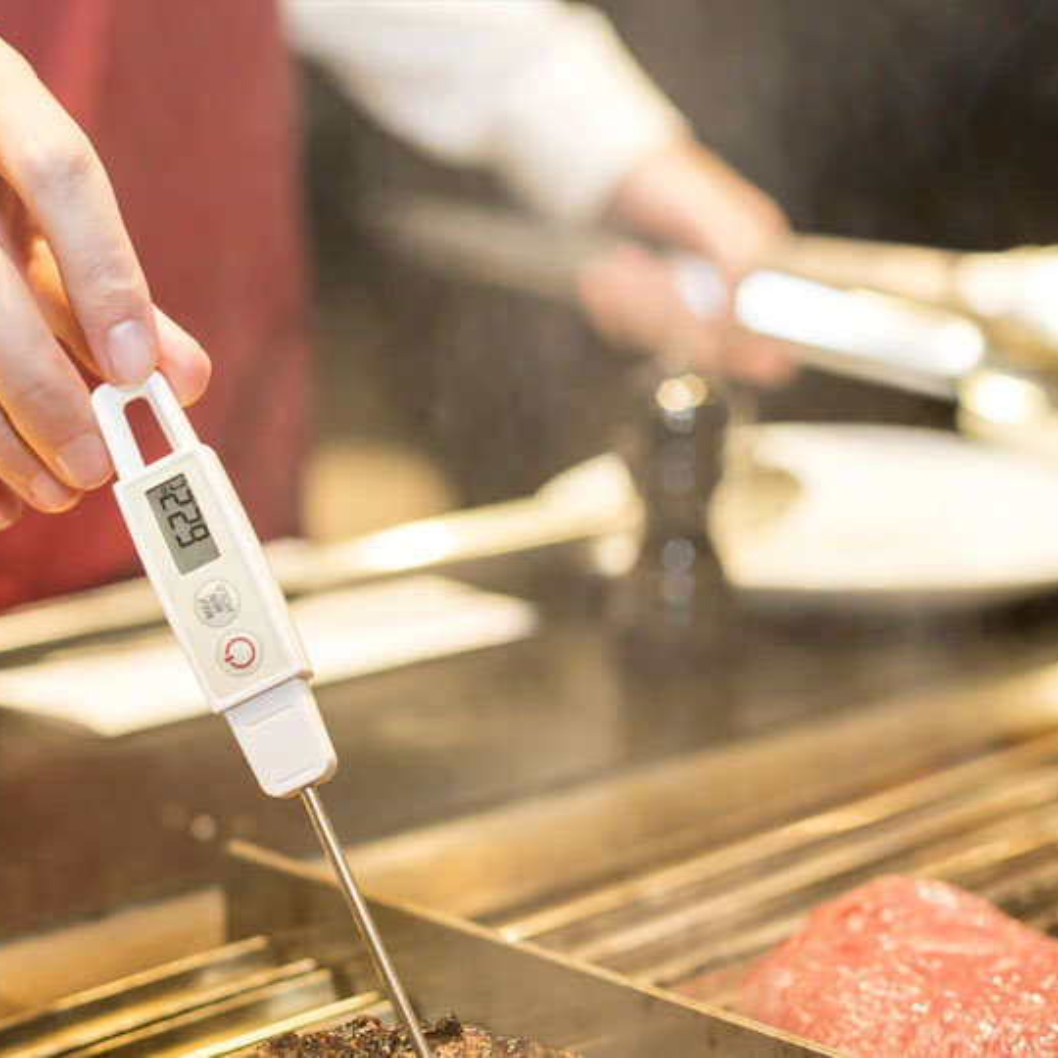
1. Not the length, the width: how wide is the digital thermometer at (216, 590)? (in centimeters)
2.4 centimeters
2. So how far away from us is the white plate at (888, 518) in this picture? (in centimeters)
100.3 centimeters
3. What's the camera's distance to the digital thermometer at (216, 590)? (in centimeters)
63.2 centimeters
4. Distance, the digital thermometer at (216, 590) to the white plate at (888, 518)? (in centimeters)
42.0 centimeters
5. Say the depth of the metal tongs. (in centimeters)
101.3 centimeters
